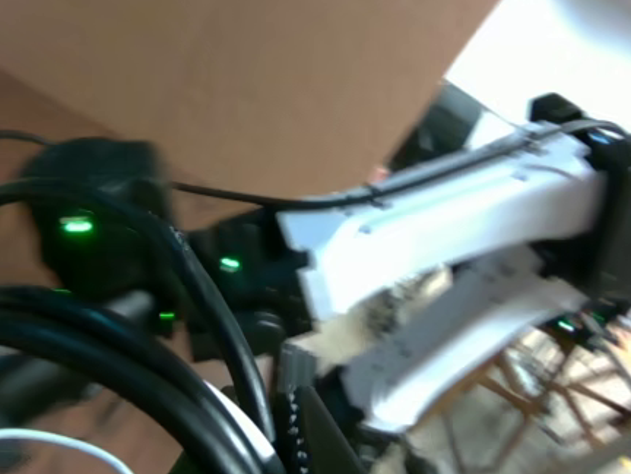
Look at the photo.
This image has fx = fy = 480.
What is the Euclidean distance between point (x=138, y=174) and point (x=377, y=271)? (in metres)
0.138 m
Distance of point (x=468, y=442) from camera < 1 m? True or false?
false
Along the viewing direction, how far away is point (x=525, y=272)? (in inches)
13.7 in
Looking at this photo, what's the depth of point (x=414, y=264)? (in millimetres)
276 mm
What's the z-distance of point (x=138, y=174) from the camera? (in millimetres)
208 mm
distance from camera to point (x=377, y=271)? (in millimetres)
269 mm
